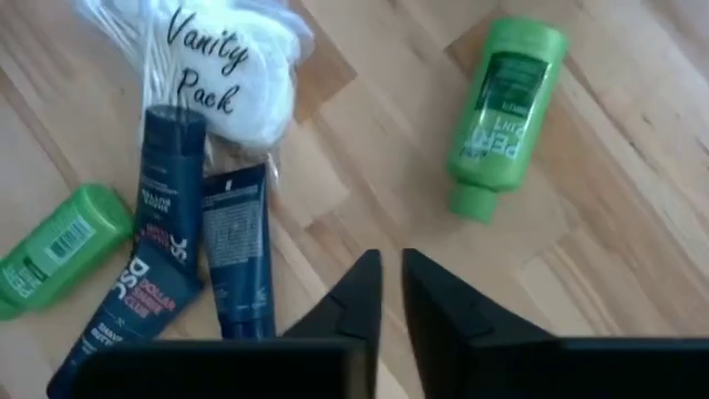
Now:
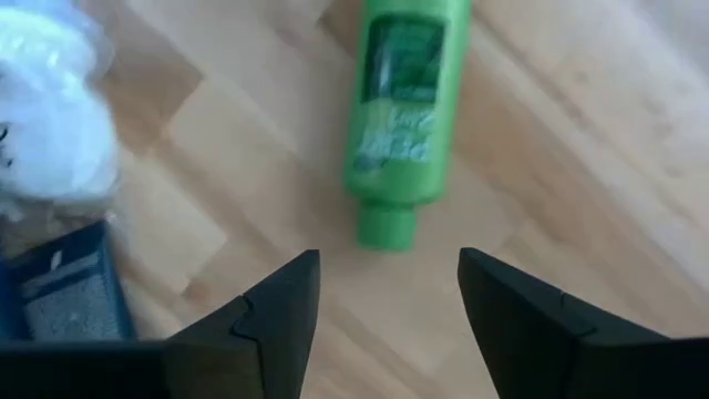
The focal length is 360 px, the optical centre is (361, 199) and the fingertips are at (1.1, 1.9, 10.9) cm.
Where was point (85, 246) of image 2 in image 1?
[249, 179]
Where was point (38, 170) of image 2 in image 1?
[243, 119]
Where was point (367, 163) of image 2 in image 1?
[470, 152]
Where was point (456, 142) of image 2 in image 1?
[536, 150]
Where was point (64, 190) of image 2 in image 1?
[253, 136]
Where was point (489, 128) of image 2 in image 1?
[563, 147]
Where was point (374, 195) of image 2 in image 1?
[470, 176]
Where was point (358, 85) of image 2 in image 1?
[474, 97]
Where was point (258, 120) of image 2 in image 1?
[390, 112]
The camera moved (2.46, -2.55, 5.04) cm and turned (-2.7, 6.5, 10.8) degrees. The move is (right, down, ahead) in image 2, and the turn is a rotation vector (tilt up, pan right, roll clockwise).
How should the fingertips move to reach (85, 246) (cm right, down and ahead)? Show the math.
Match in image 1: (249, 179)
Lens distortion: small
With the camera's turn undone = (249, 179) rotated by (2.7, -6.5, -10.8) degrees = (199, 187)
Shift in x = 199 − 85 = 114 px
Pixels from centre = 199 − 361 = -162 px
Depth = (focal length × move right − pixels from centre × move ahead) / shift = (360 × 2.46 − (-162) × 5.04) / 114 = (885.6 − (-816.48)) / 114 = 1702.08 / 114 = 14.9 cm
Right of the camera ≈ -11.6 cm
Down from the camera ≈ 2.0 cm
Offset = (right, down, depth) − fingertips = (-11.6, 2.0, 14.9) − (1.1, 1.9, 10.9) = (-12.7, 0.1, 4.0) cm
Between the fingers? no
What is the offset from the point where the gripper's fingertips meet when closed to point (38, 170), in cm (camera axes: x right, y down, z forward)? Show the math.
Match in image 1: (243, 119)
Lens distortion: small
With the camera's turn undone = (243, 119) rotated by (2.7, -6.5, -10.8) degrees = (179, 126)
Shift in x = 179 − 38 = 141 px
Pixels from centre = 179 − 361 = -182 px
Depth = (focal length × move right − pixels from centre × move ahead) / shift = (360 × 2.46 − (-182) × 5.04) / 141 = (885.6 − (-917.28)) / 141 = 1802.88 / 141 = 12.8 cm
Right of the camera ≈ -11.7 cm
Down from the camera ≈ -1.1 cm
Offset = (right, down, depth) − fingertips = (-11.7, -1.1, 12.8) − (1.1, 1.9, 10.9) = (-12.8, -3.0, 1.9) cm
Between the fingers? no
